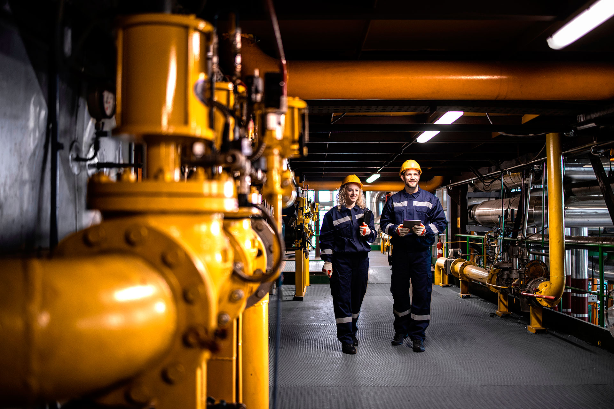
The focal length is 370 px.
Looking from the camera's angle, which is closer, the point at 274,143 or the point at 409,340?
the point at 274,143

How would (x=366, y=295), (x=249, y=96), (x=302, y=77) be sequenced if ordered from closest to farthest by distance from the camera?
(x=249, y=96) → (x=302, y=77) → (x=366, y=295)

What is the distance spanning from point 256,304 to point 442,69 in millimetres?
1884

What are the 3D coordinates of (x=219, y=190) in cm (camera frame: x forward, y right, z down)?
(83, -19, -3)

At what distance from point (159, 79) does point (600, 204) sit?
18.3ft

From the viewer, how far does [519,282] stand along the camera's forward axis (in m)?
4.18

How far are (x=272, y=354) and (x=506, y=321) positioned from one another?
2.92 m

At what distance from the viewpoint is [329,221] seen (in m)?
3.64

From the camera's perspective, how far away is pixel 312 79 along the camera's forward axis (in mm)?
2422

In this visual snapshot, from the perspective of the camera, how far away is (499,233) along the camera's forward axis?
17.0ft

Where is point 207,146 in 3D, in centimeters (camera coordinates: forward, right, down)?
(99, -26, -15)

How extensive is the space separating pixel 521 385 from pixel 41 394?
9.91 ft

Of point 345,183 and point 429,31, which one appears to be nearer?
point 429,31

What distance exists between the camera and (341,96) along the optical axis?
8.13ft

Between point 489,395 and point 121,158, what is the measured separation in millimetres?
2671

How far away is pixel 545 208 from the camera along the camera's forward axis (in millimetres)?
4770

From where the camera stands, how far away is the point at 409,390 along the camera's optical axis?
2.58 m

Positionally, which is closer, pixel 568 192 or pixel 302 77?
pixel 302 77

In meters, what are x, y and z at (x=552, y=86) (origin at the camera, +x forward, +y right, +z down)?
(2.48, 1.63, -0.78)

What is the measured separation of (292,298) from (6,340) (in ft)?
17.9

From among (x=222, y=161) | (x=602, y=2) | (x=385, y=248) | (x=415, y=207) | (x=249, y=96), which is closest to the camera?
(x=222, y=161)

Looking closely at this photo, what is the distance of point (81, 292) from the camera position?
0.61 metres

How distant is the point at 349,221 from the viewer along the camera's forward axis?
11.6 ft
